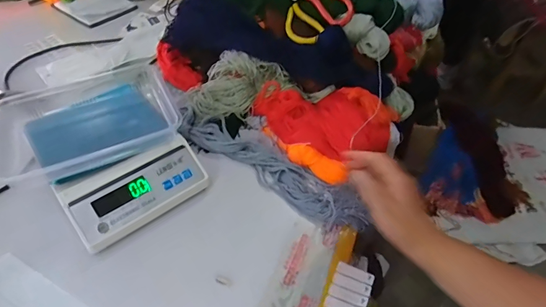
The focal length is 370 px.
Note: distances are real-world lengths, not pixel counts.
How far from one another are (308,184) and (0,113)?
46.2cm

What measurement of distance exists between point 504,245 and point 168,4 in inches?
47.72

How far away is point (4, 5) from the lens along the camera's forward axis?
94.5 cm

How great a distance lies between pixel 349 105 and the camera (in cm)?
58.0

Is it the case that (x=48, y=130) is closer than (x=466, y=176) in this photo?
Yes

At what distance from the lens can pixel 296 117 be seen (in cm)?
62.3

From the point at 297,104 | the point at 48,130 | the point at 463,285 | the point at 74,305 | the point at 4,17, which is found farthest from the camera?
the point at 4,17

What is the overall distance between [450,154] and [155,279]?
41.96 inches

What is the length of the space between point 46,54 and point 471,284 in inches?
35.07

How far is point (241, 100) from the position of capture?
0.630 meters

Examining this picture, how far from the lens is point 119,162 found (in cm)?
52.8

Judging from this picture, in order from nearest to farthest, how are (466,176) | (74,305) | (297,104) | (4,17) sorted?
(74,305), (297,104), (4,17), (466,176)

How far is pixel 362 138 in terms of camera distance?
55.7 cm

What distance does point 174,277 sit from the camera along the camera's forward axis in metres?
0.496

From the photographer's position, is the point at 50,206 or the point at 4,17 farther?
the point at 4,17

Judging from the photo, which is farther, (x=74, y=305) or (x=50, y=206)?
(x=50, y=206)

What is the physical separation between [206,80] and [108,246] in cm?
32.1

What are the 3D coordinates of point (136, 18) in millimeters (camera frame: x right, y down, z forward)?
(-338, -332, 907)

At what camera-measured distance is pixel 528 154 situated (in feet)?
4.588

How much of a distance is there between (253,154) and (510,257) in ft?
3.270

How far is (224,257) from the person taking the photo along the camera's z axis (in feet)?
1.702

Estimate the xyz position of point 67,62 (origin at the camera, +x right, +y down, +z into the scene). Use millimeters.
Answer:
(-435, -192, 780)

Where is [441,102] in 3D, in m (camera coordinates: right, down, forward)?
(0.640, -0.195, 1.395)
